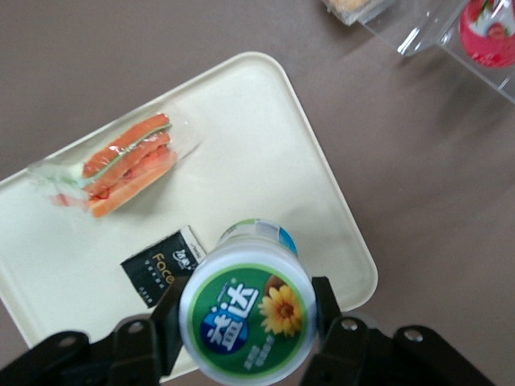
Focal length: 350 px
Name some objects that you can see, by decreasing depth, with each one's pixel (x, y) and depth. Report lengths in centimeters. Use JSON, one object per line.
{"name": "black packet", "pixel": [151, 271], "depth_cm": 33.2}
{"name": "wrapped sandwich", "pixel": [100, 175], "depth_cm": 25.7}
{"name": "clear plastic container", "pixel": [248, 312], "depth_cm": 13.3}

